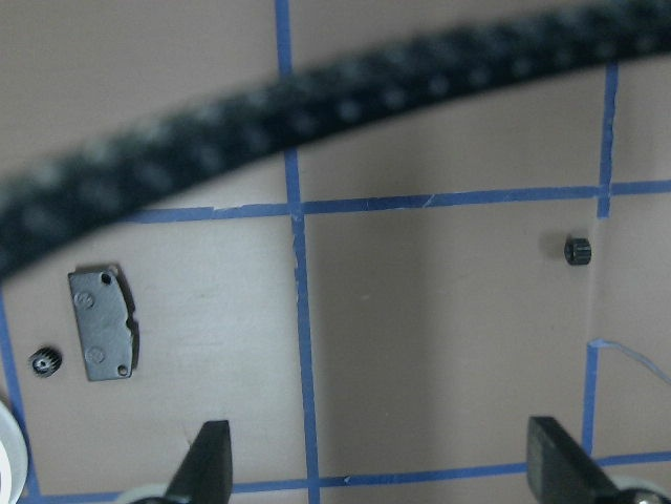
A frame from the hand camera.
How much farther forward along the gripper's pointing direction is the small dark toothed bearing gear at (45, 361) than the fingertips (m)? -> 0.22
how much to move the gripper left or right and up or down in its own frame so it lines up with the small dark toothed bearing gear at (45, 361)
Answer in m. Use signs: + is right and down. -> (-0.25, 0.05)
